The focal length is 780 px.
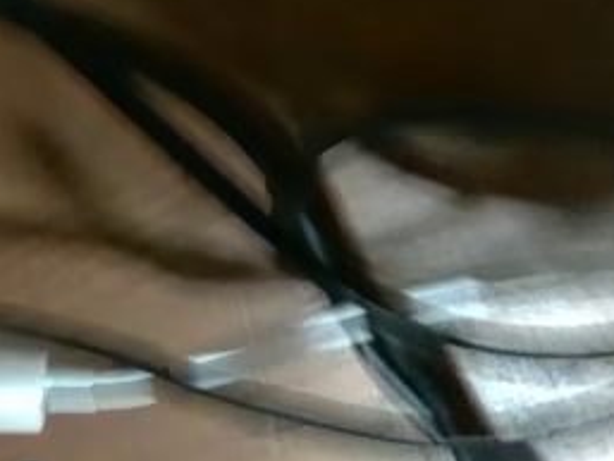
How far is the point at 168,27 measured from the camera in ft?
0.412

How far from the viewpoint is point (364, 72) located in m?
0.122

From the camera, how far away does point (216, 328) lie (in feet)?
0.468

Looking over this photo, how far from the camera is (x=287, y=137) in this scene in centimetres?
12.8

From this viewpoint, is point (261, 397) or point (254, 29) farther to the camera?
point (261, 397)

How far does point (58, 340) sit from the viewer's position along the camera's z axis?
151mm

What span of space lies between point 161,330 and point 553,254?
0.072 meters

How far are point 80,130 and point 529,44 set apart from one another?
0.247 feet

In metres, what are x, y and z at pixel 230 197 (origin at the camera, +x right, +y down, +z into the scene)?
(-0.013, -0.006, 0.133)

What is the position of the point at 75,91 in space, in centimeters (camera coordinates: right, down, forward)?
(-3.9, -2.3, 13.2)

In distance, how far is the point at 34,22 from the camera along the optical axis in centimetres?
13.0

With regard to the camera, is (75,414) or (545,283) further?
(75,414)

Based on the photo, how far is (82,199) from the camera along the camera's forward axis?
0.139 meters

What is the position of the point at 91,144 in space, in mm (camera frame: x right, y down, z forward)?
(-37, -15, 135)

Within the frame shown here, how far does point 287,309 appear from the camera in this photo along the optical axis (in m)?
0.139

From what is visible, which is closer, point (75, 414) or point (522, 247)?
point (522, 247)

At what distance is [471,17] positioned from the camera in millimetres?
116

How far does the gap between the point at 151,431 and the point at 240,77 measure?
0.073 metres

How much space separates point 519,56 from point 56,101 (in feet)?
0.251

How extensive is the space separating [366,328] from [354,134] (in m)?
0.035
